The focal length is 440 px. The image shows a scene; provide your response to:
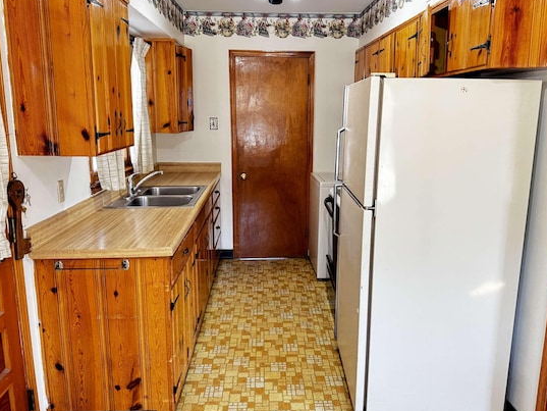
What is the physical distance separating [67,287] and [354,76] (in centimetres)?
320

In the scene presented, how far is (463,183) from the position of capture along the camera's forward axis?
73.4 inches

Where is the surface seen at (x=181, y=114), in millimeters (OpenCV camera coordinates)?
(-785, -779, 3750)

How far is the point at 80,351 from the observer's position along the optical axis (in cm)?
200

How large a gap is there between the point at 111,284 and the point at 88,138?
25.0 inches

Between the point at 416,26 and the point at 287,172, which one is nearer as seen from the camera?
the point at 416,26

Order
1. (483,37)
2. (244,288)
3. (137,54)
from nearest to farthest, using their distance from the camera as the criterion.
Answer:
(483,37), (137,54), (244,288)

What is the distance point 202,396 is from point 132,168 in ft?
6.02

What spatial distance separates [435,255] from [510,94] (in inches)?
29.6

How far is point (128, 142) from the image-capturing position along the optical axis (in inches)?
87.9

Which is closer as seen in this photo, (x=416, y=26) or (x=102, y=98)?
(x=102, y=98)

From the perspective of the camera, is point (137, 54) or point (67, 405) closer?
point (67, 405)

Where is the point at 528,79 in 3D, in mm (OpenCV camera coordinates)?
(1162, -577, 1949)

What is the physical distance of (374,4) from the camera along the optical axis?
356cm

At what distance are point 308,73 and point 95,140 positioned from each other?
282 cm

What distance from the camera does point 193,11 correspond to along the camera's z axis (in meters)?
4.00

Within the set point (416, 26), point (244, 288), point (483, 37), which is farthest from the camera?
point (244, 288)

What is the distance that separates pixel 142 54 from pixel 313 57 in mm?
1661

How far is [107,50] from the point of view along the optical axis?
75.1 inches

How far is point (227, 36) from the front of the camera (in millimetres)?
4088

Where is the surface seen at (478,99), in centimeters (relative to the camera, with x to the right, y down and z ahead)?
(86, -44, 180)

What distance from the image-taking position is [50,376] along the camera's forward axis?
6.63 feet

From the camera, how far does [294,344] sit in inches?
113
